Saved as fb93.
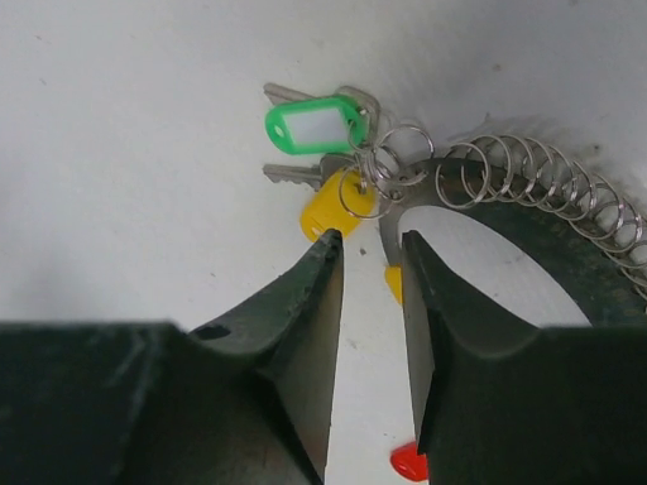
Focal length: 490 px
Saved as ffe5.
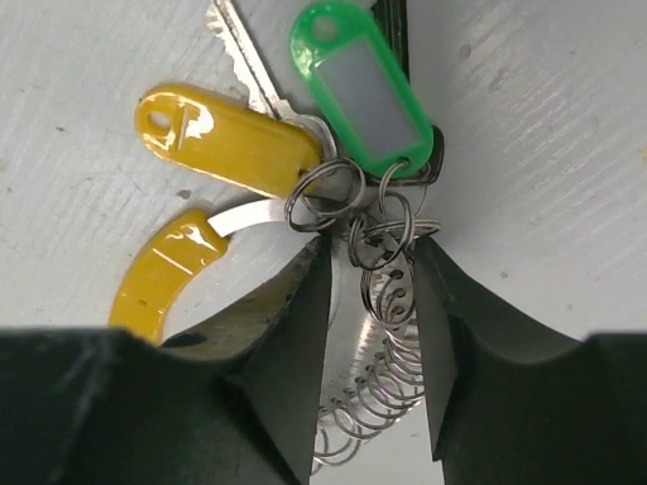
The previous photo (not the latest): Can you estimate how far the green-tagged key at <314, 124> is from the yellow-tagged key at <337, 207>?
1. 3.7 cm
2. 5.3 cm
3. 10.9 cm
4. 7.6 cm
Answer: 1
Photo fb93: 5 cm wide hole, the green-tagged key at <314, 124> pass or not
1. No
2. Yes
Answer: 2
